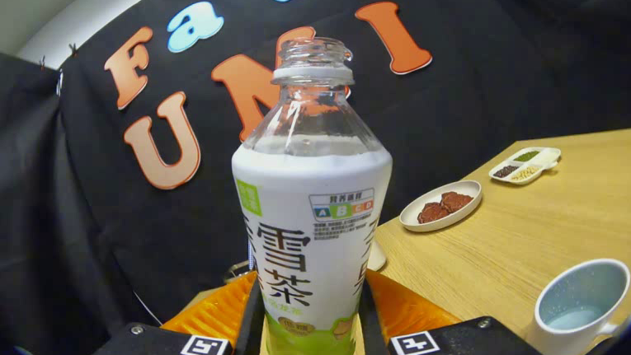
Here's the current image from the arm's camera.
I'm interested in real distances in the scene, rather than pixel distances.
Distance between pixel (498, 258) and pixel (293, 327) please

34.3 cm

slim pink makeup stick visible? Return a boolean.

false

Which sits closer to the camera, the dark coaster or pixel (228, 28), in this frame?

I can't tell, because I don't see any dark coaster.

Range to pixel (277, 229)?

8.7 cm

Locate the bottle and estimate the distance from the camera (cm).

(311, 236), 8.6 cm

